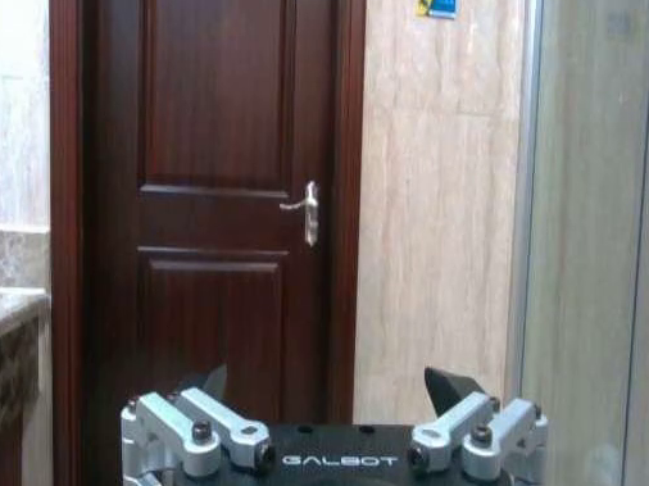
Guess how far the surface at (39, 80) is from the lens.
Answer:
The surface at (39, 80) sits about 106.2 cm away.
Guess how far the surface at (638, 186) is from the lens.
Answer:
The surface at (638, 186) sits about 96.7 cm away.
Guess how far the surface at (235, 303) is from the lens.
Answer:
The surface at (235, 303) sits about 126.2 cm away.
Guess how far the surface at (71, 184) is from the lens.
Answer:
The surface at (71, 184) sits about 106.3 cm away.
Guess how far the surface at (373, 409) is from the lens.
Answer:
The surface at (373, 409) sits about 125.9 cm away.
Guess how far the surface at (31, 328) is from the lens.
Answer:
The surface at (31, 328) sits about 101.7 cm away.
